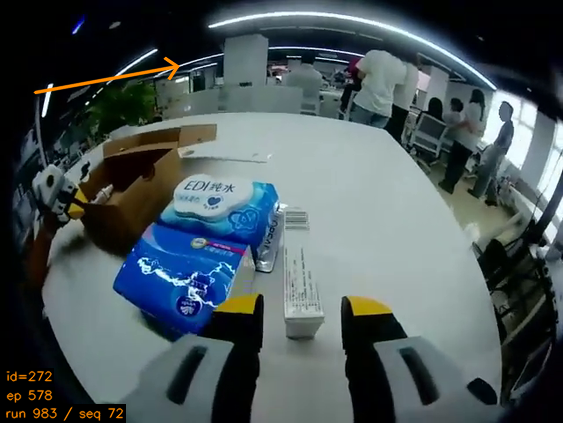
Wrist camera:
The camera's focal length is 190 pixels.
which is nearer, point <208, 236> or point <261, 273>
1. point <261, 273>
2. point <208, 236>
2.
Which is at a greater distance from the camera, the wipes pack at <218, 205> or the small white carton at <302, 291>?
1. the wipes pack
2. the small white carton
1.
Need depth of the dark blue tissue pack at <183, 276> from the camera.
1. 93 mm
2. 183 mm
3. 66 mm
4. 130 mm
4.
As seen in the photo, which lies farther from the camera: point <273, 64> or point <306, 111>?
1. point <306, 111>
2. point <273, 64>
2.
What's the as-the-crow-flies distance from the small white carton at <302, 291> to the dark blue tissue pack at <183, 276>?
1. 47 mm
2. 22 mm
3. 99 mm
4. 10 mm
3.
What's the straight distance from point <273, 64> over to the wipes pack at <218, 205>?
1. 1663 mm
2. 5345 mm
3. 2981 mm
2.
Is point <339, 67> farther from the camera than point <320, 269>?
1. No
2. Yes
2.
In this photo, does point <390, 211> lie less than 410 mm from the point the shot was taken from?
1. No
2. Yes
2.
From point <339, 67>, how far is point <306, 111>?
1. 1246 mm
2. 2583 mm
2.
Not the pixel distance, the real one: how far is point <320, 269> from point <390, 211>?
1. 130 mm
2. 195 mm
2.
